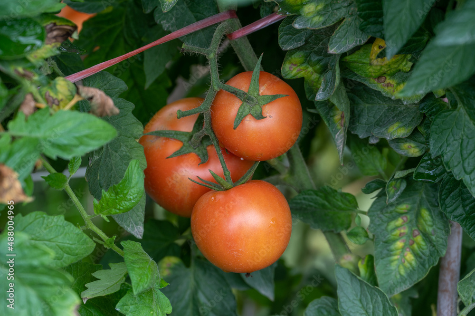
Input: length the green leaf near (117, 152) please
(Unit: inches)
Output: 4.0 inches.
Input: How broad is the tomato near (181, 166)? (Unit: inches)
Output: 3.0 inches.
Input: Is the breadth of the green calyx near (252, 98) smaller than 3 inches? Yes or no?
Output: Yes.
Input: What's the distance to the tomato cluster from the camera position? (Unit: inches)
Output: 13.2 inches.
